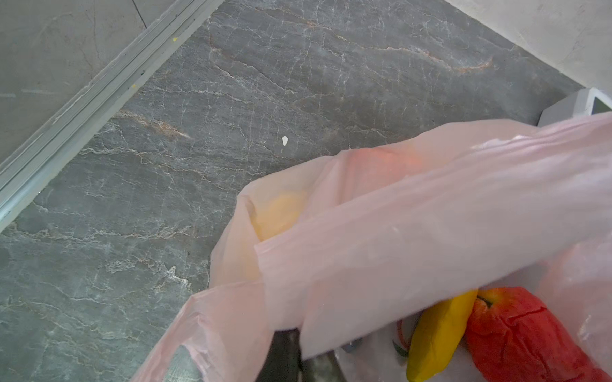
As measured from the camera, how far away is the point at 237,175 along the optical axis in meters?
0.22

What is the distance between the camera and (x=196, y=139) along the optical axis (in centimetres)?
22.0

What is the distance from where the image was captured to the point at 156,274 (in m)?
0.19

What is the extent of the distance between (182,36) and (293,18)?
133 mm

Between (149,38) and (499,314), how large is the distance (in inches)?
17.93

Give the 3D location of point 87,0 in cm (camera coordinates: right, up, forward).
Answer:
(-22.1, 18.0, 21.6)

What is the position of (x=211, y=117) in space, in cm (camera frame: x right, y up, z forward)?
(-9.7, 7.1, 22.8)

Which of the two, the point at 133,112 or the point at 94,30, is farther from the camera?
the point at 94,30

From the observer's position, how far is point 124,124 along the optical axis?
0.21 m

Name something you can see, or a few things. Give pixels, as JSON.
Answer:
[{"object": "plastic bag", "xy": [399, 230]}]

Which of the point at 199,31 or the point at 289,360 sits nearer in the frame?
the point at 289,360

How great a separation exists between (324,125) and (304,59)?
8.5 cm

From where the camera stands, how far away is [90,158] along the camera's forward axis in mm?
198

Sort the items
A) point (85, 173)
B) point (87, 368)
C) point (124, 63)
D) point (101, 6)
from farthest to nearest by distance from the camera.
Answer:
point (124, 63) → point (101, 6) → point (85, 173) → point (87, 368)

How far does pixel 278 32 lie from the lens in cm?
26.9

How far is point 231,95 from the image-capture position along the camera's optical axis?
9.36 inches

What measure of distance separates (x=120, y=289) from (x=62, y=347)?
1.79 inches

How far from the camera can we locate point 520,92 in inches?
12.70
